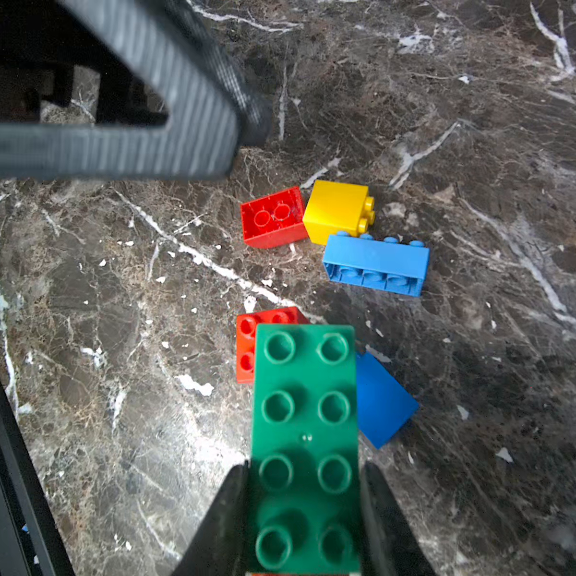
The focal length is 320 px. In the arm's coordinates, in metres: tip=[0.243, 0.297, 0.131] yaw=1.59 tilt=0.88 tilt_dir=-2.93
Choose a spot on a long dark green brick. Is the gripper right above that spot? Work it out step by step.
Long dark green brick: pixel (304, 408)
Spot straight below the gripper: (300, 480)
Error right in the picture: about 0.002 m
Error up in the picture: about 0.018 m
Picture right, in the arm's axes = (cos(yaw), sin(yaw)) = (cos(1.59), sin(1.59)) = (-0.019, 1.000)
Picture up, in the arm's axes = (-sin(yaw), cos(yaw)) = (-1.000, -0.019)
Move = error right * picture right + error up * picture up = 0.002 * (-0.019, 1.000) + 0.018 * (-1.000, -0.019) = (-0.018, 0.002) m
New position = tip + move = (0.243, 0.297) + (-0.018, 0.002) = (0.225, 0.299) m
Length of the move = sqrt((-0.018)^2 + 0.002^2) = 0.018 m
Lined up (within 0.02 m)? 0.018 < 0.02, so yes
